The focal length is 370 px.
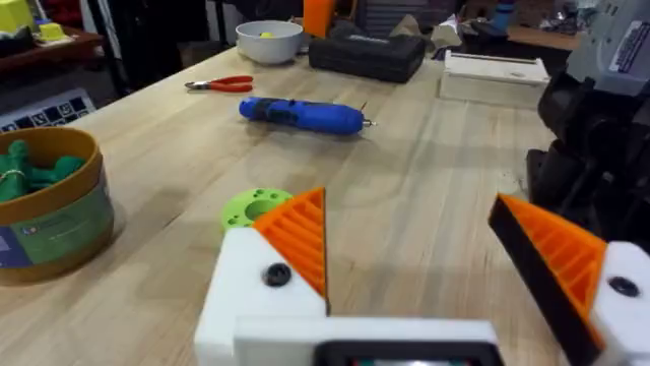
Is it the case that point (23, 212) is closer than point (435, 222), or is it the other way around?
point (23, 212)

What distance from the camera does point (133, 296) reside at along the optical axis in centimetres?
33.8

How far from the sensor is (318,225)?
0.547 ft

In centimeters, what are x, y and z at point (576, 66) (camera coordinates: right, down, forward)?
(25.9, -12.2, 37.6)

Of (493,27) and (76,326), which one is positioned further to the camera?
(493,27)

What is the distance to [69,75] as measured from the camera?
301.6 cm

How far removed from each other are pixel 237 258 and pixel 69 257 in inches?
11.66

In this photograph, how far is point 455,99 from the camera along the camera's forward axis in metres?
0.722

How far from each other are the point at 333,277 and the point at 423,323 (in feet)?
0.866

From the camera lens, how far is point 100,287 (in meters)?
0.346

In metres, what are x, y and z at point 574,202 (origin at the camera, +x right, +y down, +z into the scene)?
(0.289, 0.018, 0.423)

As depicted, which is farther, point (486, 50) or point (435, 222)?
point (486, 50)

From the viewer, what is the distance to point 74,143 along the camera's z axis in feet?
1.287

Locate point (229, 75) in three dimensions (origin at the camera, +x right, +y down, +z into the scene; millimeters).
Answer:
(-200, -239, 797)

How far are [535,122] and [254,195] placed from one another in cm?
51.8

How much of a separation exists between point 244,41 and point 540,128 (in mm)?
610

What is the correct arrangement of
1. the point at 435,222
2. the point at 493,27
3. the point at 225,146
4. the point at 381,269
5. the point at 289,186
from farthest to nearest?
the point at 493,27
the point at 225,146
the point at 289,186
the point at 435,222
the point at 381,269

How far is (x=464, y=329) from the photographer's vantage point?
0.102m

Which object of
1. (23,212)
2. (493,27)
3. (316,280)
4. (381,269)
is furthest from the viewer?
(493,27)

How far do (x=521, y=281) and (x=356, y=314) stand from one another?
170 millimetres

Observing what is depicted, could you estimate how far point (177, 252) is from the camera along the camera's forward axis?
1.254 feet

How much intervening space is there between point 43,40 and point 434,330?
169.1 centimetres

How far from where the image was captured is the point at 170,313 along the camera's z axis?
0.324 m
